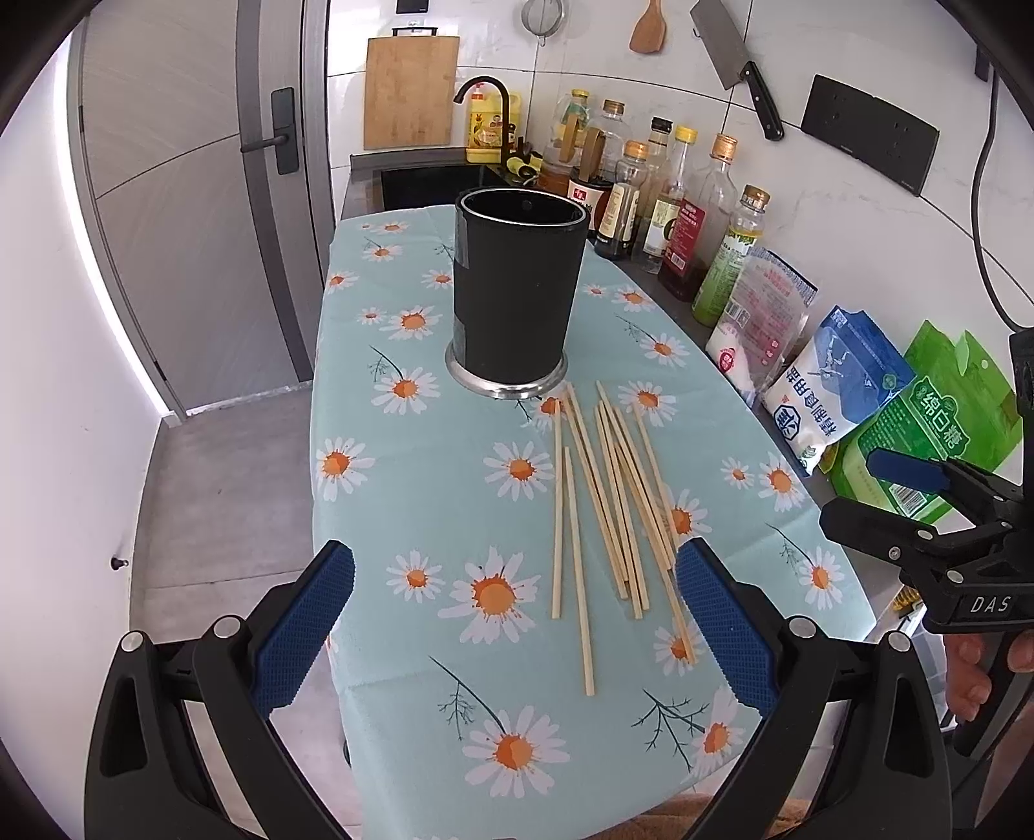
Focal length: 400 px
- width of the tall black utensil cup, in millimetres? Roughly is fine. Tell me briefly.
- Looks like 99 mm.
- What distance separates the daisy-print cloth at (475, 730) from the chopstick at (572, 503), in millimetres? Roughly is fine. Tell me briefly.
- Looks like 176 mm.
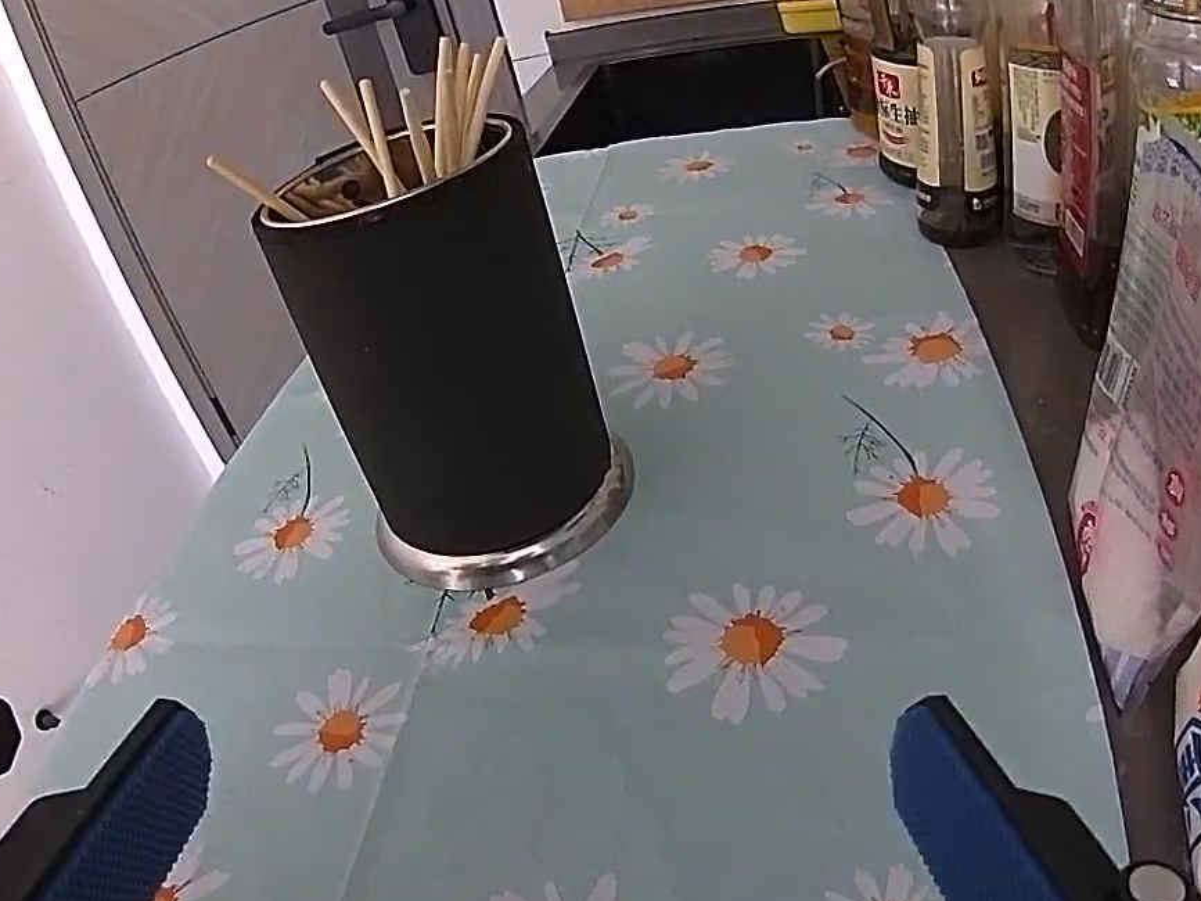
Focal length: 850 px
- width of the black cup, in millimetres? Roughly is fine. Tell me briefly.
- Looks like 98 mm.
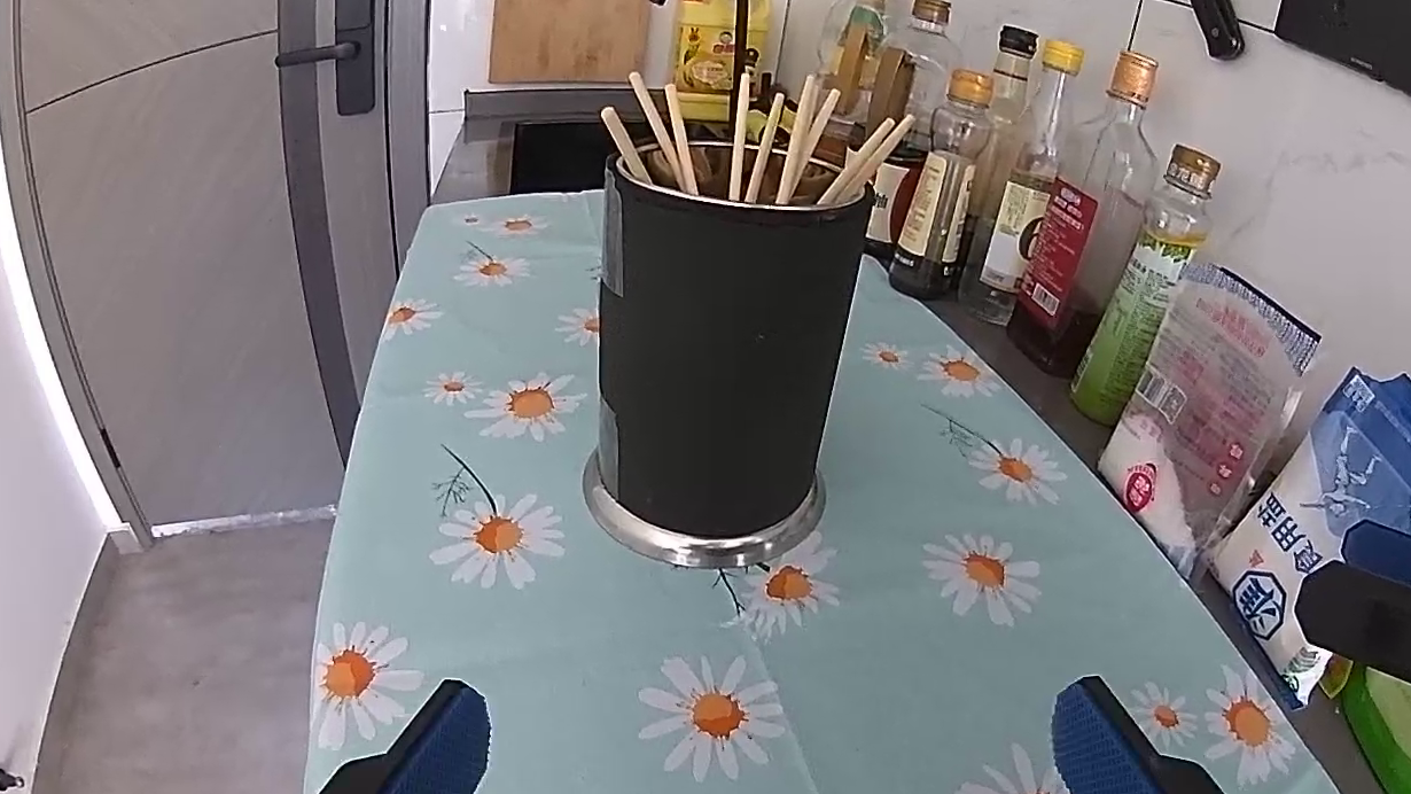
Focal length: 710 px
- width of the black cylindrical utensil holder, in millimetres? Roughly is fine. Tell me briefly.
- Looks like 97 mm.
